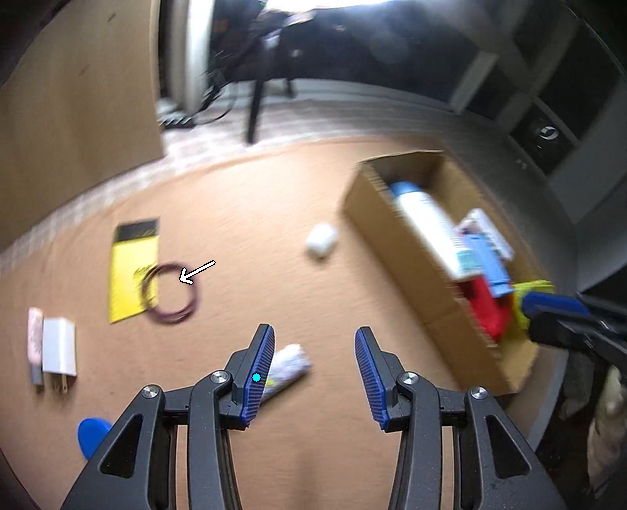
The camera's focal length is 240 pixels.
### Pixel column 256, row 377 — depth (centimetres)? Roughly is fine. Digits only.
8

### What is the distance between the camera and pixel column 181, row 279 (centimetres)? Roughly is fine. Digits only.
18

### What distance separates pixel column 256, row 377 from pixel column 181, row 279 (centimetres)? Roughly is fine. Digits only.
14

